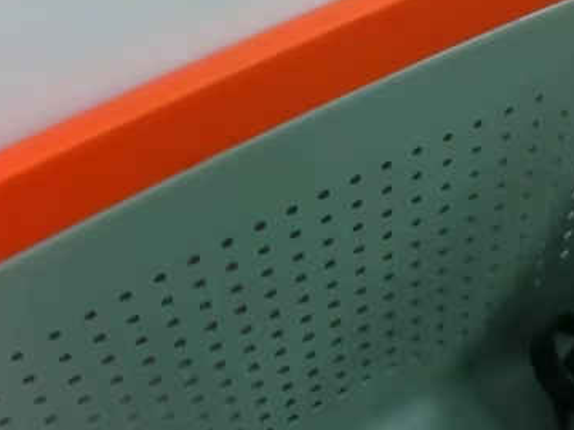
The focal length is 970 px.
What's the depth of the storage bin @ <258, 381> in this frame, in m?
Depth: 0.303 m.
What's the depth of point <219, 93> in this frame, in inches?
Somewhere near 8.6 in.
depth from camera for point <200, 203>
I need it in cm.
Roughly 23.6 cm.
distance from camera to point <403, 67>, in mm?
It's 244 mm away.
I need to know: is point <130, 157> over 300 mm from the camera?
No.
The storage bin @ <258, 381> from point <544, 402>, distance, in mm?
I'd say 124 mm.
